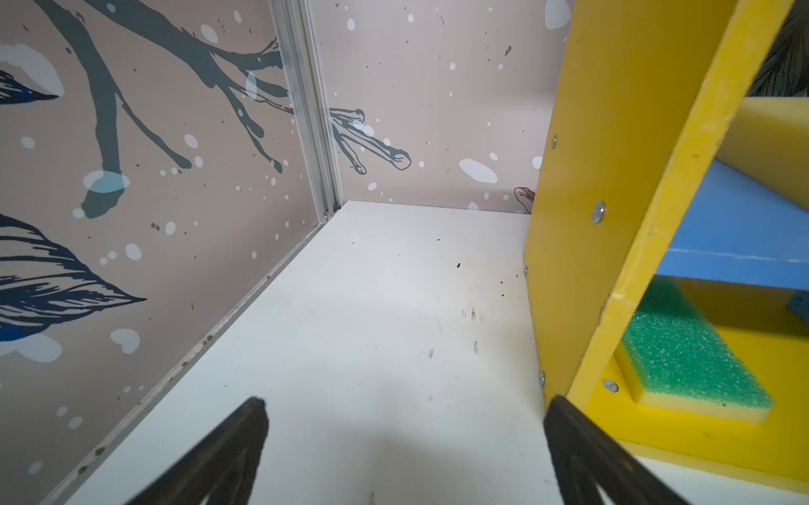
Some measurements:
the green sponge at (681, 367) left or right of hand: right
axial distance tip to the green sponge at (681, 367): 7.1cm
